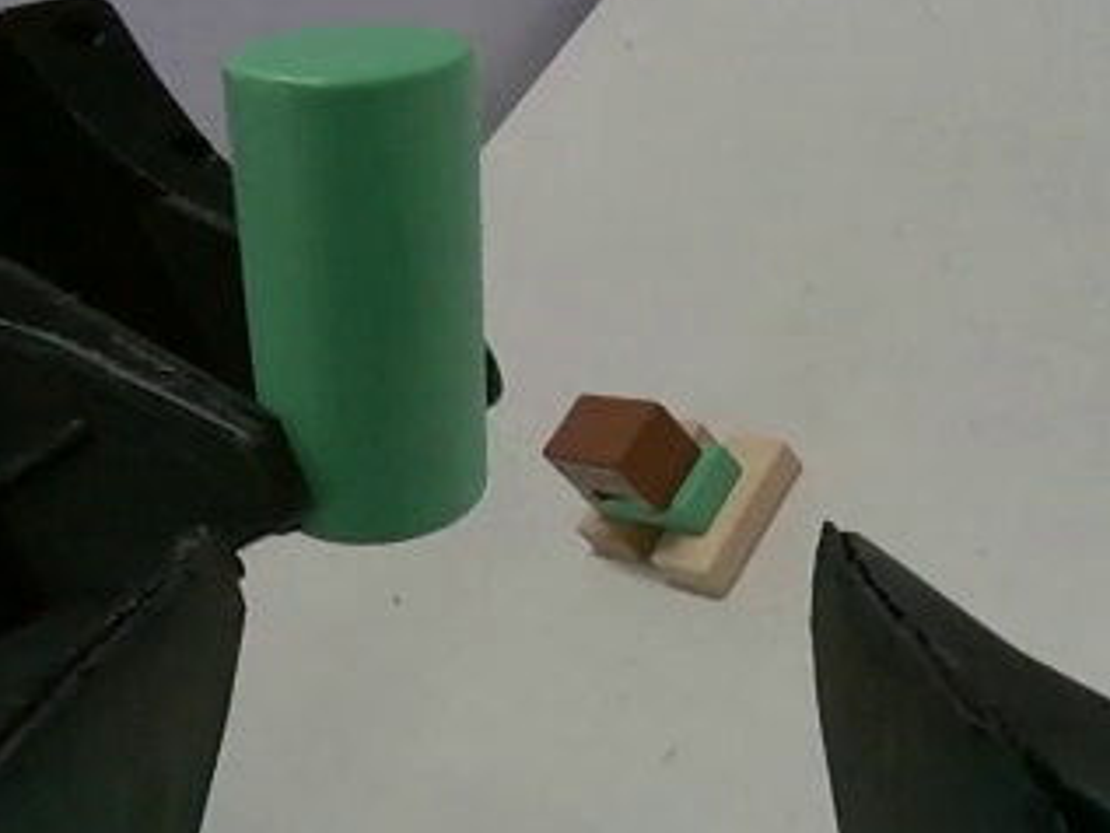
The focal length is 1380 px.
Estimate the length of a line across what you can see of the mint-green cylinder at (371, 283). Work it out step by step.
True size: about 2.8 cm
Opposite edges: (246, 295), (480, 273)
Size in pixels = sqrt((480 - 246)^2 + (295 - 273)^2) = 235 px
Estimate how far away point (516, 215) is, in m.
0.805
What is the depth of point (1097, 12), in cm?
57.8
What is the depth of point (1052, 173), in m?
0.528
